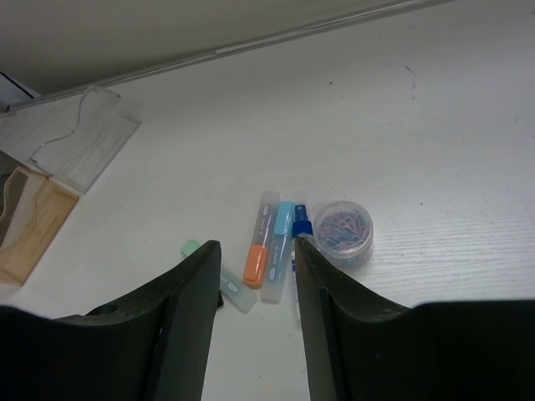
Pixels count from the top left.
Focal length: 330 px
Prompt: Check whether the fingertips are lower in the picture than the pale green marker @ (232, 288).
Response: Nope

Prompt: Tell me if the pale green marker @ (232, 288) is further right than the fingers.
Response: Nope

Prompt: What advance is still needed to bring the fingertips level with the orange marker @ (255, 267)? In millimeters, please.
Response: 103mm

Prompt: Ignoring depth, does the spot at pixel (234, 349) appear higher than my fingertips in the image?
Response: Nope

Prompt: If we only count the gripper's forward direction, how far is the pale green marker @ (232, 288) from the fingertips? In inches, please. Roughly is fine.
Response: 3in

